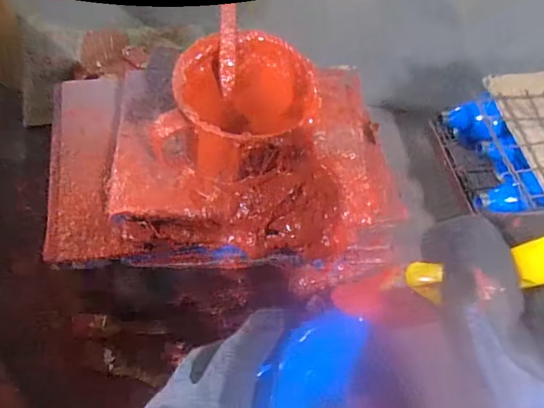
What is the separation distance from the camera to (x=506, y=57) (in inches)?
42.76

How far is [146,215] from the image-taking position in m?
0.45

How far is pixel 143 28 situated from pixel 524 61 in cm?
87.0

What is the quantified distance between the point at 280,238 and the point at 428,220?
0.46 metres

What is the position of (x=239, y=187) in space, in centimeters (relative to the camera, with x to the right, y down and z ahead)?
(-3.2, -1.6, 45.6)

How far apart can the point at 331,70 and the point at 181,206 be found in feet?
0.94

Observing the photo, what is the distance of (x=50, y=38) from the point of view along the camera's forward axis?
0.87 meters

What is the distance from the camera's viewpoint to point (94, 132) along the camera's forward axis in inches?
21.09

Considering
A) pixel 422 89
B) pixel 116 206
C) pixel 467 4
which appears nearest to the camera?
pixel 116 206

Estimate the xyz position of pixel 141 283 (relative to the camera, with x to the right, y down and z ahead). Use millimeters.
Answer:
(-187, 114, 659)

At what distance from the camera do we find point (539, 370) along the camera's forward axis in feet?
0.54

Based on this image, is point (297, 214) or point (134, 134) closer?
point (297, 214)

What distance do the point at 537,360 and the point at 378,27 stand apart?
0.97 metres

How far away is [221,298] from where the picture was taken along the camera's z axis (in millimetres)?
693

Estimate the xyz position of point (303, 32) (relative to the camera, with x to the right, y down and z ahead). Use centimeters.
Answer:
(7.1, -39.0, 104.3)

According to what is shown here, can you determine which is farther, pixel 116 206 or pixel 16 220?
pixel 16 220

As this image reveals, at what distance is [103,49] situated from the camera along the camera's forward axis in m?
0.92

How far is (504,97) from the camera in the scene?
710 mm

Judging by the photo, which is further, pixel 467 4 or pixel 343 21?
pixel 467 4

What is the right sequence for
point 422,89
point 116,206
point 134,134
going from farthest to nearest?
1. point 422,89
2. point 134,134
3. point 116,206

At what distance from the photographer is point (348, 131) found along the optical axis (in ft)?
1.76

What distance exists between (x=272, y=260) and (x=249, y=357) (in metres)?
0.30

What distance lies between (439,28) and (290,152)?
0.83 metres
